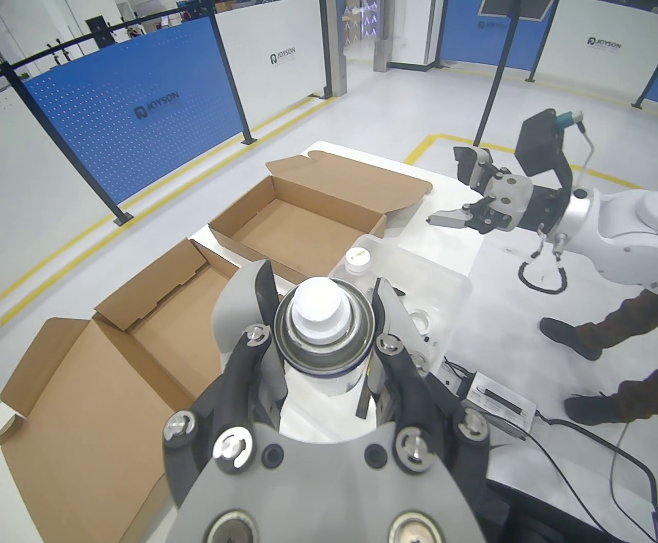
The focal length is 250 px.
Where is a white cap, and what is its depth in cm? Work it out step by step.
Position in the image: (321, 311)
Endpoints: (321, 277), (321, 344)
Size in pixels = 344 - 277 = 67 px
Real size: about 2.7 cm
Distance from the camera = focal length * real size / size in pixels = 250 * 2.7 / 67 = 10.1 cm
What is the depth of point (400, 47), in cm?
344.6
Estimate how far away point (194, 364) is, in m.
0.416
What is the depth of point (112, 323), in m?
0.429
